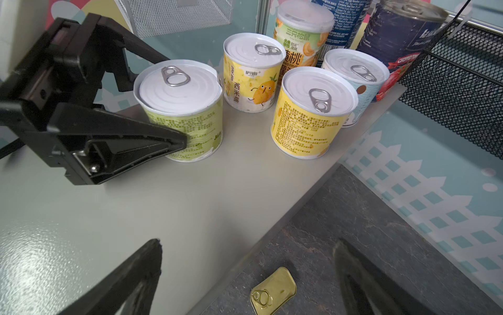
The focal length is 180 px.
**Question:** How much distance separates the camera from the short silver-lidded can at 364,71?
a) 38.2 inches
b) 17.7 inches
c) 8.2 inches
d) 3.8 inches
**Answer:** c)

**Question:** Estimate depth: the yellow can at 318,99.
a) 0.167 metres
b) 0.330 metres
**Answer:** a)

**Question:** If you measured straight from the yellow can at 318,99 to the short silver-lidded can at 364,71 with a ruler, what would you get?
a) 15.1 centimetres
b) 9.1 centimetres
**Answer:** b)

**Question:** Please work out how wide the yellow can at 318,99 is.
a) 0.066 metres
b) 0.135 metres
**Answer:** a)

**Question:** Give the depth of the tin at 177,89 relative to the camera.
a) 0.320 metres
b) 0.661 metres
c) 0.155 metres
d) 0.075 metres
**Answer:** c)

